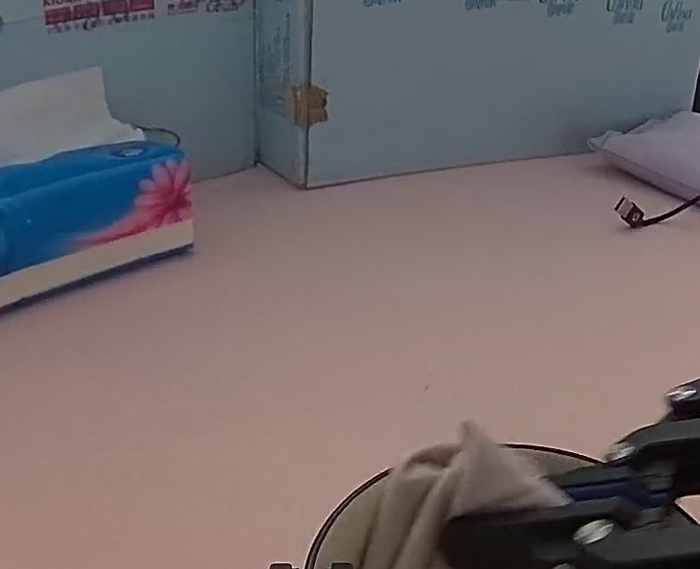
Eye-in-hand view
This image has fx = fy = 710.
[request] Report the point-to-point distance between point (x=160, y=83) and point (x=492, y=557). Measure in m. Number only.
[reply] 0.398
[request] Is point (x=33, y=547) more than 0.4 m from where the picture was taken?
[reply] No.
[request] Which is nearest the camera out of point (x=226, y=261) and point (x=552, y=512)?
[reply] point (x=552, y=512)
